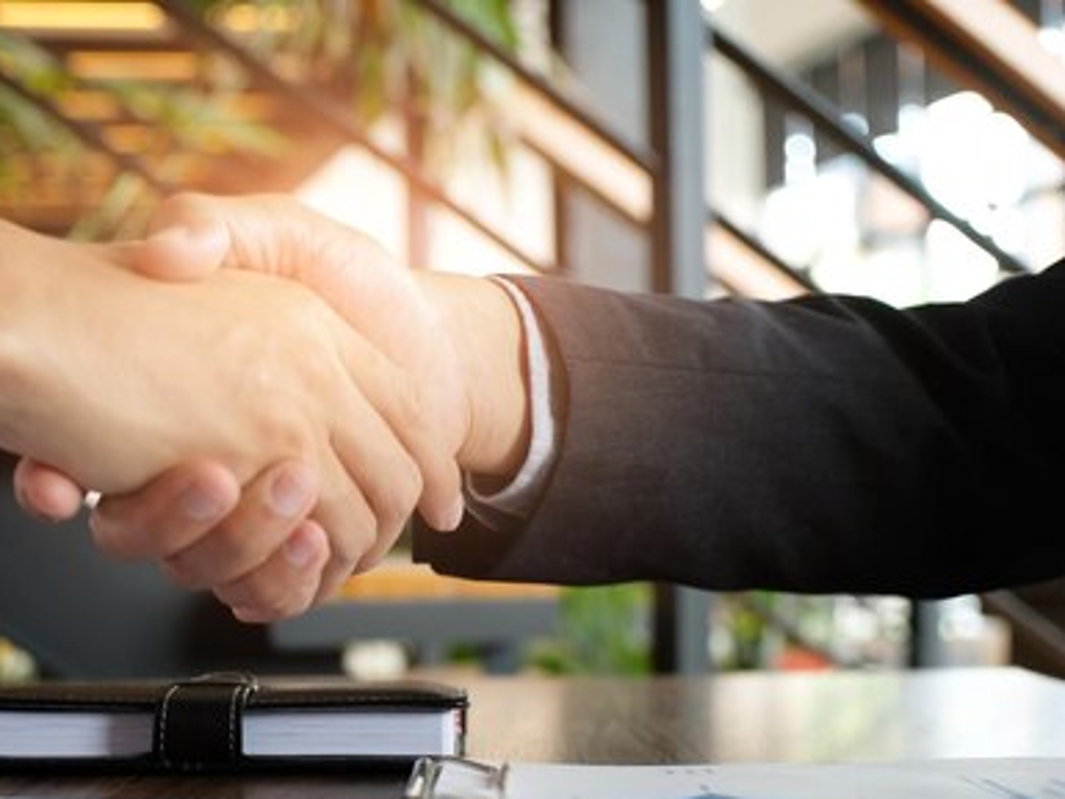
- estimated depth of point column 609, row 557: 4 ft.
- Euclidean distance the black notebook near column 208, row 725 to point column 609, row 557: 1 ft.
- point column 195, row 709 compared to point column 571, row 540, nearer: Point column 195, row 709.
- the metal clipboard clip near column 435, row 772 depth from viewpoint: 3 ft.
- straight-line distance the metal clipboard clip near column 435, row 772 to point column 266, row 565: 1 ft.
